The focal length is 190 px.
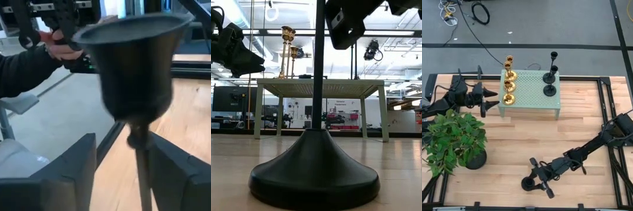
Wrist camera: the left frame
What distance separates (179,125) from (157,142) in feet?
0.850

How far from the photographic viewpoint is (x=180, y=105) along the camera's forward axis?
37.6cm

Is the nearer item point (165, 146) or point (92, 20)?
point (165, 146)

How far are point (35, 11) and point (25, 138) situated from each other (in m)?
1.652

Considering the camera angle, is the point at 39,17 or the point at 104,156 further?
the point at 39,17

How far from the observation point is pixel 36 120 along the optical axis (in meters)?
2.036

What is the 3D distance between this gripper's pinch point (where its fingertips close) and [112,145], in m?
0.203

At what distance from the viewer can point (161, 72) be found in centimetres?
6.0

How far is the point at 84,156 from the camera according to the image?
0.071m

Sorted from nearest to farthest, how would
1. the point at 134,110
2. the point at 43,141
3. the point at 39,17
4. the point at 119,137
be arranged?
the point at 134,110, the point at 119,137, the point at 39,17, the point at 43,141

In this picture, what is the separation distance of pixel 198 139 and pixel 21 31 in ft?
1.203

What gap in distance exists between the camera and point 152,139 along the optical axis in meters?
0.091

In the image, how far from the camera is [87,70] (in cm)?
60.0

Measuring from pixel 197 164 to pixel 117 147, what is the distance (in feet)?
0.788

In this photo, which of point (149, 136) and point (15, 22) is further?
point (15, 22)

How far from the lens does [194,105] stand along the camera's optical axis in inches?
14.43

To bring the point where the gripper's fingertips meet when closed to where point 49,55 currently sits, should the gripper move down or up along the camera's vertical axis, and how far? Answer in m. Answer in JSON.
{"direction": "up", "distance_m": 0.134}

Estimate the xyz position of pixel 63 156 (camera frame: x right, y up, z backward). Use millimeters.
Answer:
(-16, -19, -71)

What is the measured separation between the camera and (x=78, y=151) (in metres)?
0.076

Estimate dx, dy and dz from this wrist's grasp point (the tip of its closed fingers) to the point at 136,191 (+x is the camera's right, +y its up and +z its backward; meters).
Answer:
(0.028, -0.087, -0.122)

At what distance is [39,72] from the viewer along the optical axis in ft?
1.556

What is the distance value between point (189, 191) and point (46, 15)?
37.0 centimetres

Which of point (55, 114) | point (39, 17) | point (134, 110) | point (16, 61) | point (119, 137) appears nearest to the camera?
point (134, 110)

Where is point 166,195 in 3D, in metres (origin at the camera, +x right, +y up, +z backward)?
(0.025, -0.036, -0.076)

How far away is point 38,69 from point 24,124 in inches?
67.36

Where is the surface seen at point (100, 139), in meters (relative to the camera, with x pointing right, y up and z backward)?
(-0.009, -0.060, -0.334)

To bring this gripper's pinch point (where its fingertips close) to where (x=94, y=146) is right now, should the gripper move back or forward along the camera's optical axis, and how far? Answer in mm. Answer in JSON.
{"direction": "back", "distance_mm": 23}
